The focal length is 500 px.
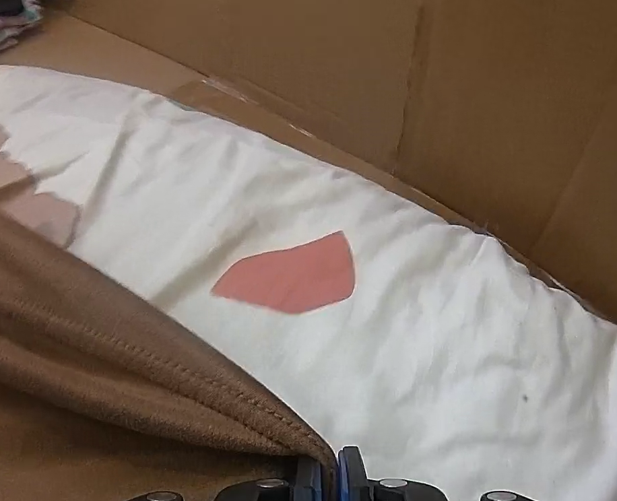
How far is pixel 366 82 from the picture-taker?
1.178ft

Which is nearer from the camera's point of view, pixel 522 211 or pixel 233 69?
pixel 522 211

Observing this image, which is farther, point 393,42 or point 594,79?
point 393,42

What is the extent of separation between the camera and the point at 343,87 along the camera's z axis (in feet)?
1.23

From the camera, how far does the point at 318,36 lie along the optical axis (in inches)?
14.50

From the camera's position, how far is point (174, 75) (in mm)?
480

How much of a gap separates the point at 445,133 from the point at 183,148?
0.18m

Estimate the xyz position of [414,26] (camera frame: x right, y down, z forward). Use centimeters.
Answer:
(6.7, -15.2, 30.6)

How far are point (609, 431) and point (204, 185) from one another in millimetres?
290

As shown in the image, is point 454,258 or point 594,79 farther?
point 454,258

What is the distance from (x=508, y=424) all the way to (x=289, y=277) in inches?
5.64

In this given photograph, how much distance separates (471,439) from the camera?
0.22 m

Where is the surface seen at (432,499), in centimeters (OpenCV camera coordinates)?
(2.3, 4.6, 8.2)

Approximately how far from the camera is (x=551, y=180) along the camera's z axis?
286mm

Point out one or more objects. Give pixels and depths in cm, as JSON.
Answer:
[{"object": "large open cardboard box", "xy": [540, 88], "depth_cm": 25.5}]

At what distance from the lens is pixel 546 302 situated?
0.27m

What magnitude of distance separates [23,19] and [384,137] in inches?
20.24

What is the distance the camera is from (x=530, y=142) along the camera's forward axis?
0.28 meters
